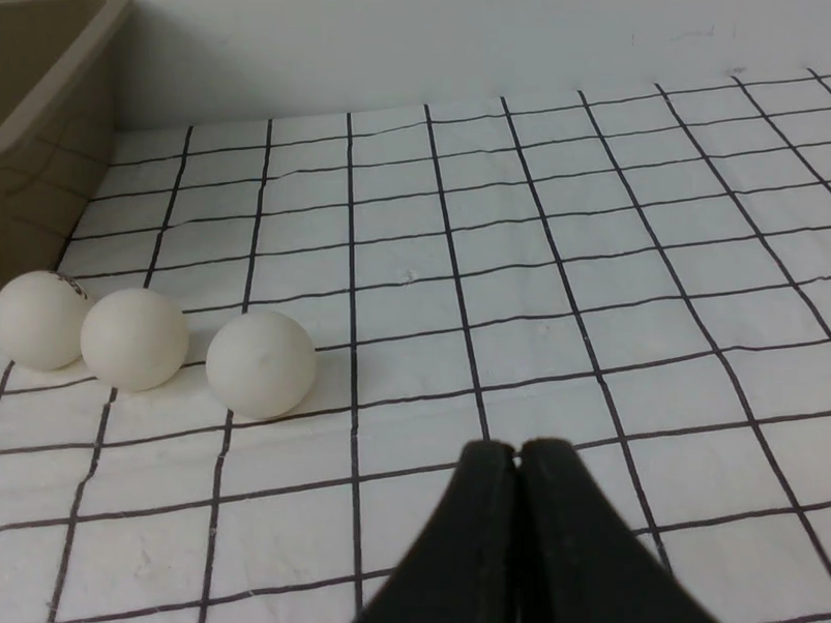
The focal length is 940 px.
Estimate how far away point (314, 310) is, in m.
0.418
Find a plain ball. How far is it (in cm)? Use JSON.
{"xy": [132, 331], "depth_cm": 36.4}
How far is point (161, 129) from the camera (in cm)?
59.3
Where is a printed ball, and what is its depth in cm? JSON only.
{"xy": [40, 303], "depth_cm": 37.8}
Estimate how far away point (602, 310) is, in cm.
40.1
